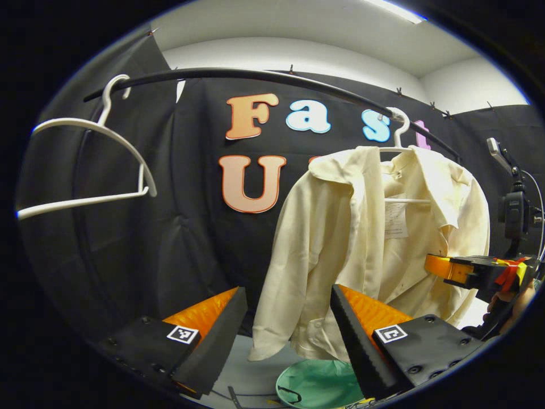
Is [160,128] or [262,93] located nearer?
[160,128]

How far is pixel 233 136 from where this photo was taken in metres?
0.89

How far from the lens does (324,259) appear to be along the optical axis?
307 millimetres

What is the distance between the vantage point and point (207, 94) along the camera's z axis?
869 mm

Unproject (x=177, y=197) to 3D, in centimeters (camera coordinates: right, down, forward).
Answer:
(-52.2, -4.5, 89.8)

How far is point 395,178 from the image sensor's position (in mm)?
288

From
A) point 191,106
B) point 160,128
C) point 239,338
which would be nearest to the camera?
point 160,128

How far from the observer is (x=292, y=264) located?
0.31 metres

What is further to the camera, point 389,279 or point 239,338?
point 239,338

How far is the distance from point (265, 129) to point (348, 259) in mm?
860

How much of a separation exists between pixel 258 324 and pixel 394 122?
131.0 cm

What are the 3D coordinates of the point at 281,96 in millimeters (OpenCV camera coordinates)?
(39, -713, 881)

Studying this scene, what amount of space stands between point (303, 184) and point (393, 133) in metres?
0.99

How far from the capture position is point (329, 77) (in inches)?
34.11

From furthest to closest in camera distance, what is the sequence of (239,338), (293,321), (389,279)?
(239,338)
(293,321)
(389,279)

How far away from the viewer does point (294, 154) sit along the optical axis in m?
0.89

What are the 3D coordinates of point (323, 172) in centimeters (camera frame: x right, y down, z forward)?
(8.3, -6.0, 28.6)

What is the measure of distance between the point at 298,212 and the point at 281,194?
0.61 metres

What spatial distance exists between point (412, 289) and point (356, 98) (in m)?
0.42

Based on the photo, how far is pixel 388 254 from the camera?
0.27 metres

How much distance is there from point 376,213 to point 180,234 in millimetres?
930

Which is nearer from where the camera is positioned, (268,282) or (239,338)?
(268,282)

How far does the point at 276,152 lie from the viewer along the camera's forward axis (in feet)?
2.94
